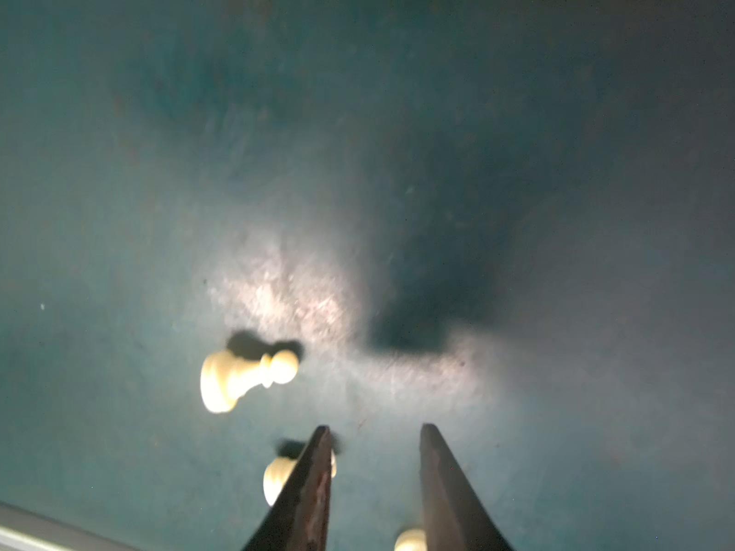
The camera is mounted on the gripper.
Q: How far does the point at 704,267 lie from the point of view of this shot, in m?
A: 0.108 metres
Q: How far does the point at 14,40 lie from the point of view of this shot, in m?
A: 0.110 metres
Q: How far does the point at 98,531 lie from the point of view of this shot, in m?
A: 0.174 metres
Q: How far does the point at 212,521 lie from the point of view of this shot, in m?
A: 0.163 metres
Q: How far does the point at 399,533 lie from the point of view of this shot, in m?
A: 0.152 metres
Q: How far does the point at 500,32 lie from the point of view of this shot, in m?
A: 0.096 metres
